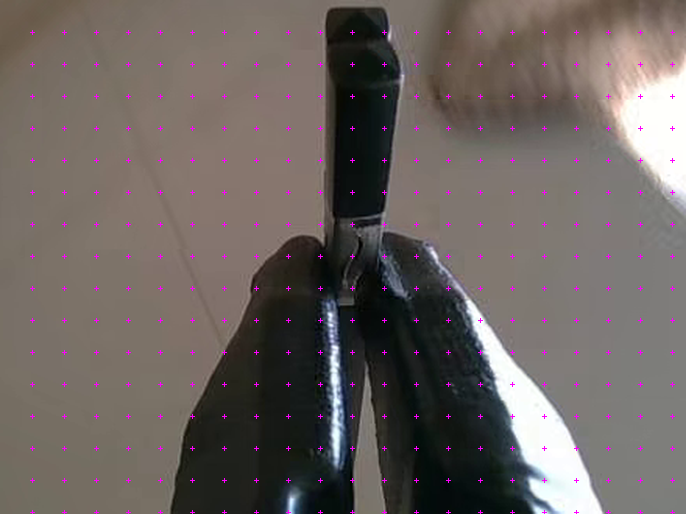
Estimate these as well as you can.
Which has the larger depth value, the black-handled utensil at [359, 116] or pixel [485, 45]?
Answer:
Pixel [485, 45] is more distant.
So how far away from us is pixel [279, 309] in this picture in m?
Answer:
I'd say 0.072 meters.
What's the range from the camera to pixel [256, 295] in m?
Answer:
Close to 0.079 meters.
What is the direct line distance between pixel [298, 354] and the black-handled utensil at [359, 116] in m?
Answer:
Looks like 0.028 meters.
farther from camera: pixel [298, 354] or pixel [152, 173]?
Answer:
Pixel [152, 173] is further.
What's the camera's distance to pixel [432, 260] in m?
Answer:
It's about 0.084 meters away.
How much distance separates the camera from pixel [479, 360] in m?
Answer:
I'd say 0.066 meters.
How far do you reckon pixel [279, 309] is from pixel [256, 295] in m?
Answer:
That's roughly 0.008 meters.
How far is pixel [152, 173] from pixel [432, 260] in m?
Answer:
~0.486 meters
